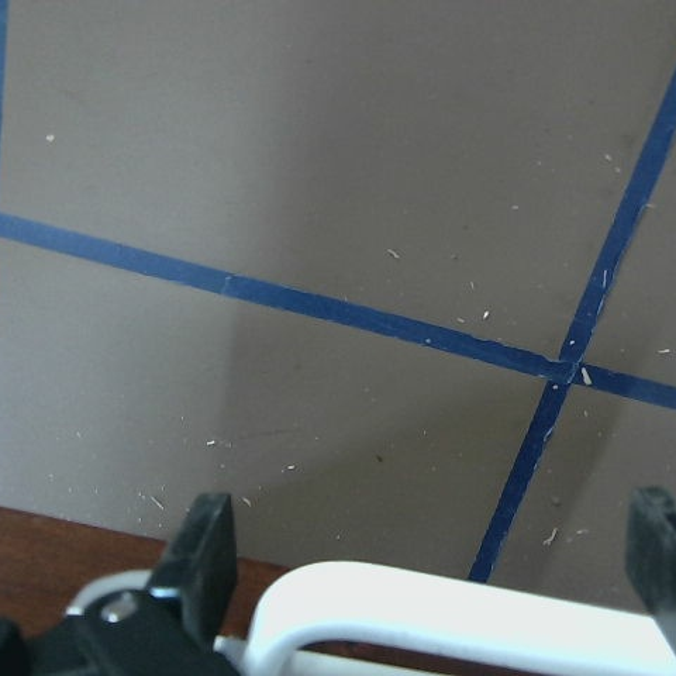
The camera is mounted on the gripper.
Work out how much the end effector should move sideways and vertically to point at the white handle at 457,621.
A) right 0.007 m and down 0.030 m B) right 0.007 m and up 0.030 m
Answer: A) right 0.007 m and down 0.030 m
